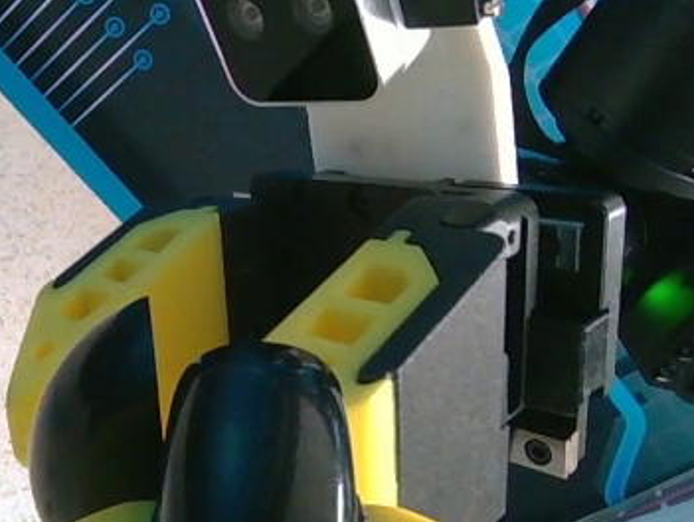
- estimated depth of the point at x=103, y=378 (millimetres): 111
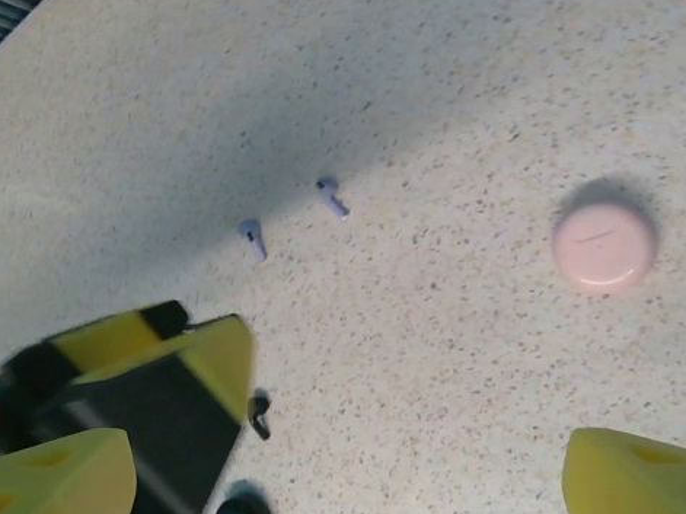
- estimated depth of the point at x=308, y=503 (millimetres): 409
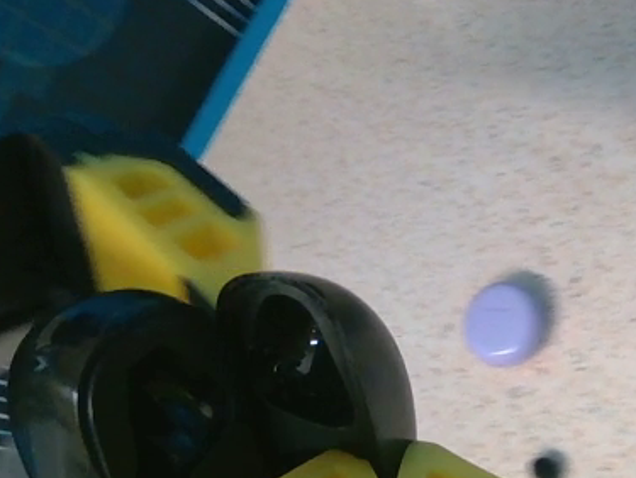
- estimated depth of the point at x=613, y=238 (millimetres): 356
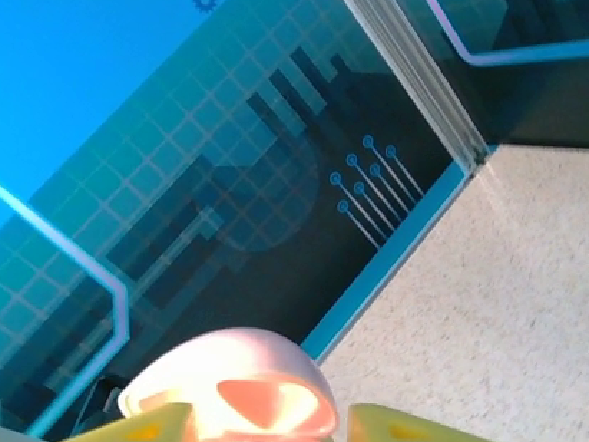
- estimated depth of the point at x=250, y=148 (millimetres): 735
